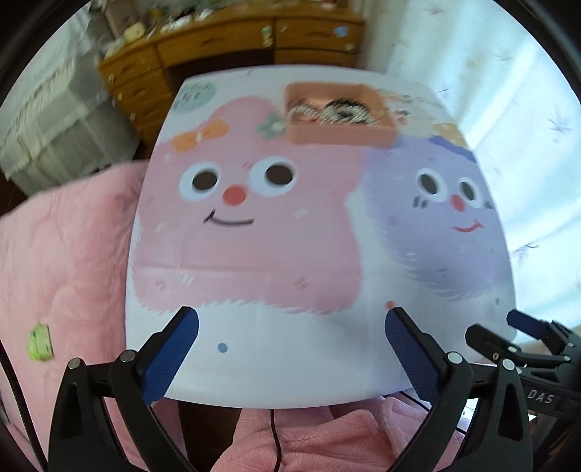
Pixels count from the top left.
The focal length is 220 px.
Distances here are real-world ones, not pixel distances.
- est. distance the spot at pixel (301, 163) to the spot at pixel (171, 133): 261 mm.
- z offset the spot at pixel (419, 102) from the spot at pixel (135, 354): 322 mm.
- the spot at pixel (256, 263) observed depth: 273 mm.
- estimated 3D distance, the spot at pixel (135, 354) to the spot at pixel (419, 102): 629 mm.
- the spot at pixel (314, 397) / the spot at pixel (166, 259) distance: 262 mm.
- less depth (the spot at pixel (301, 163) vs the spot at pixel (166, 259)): The spot at pixel (166, 259).
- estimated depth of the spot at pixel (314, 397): 224 mm.
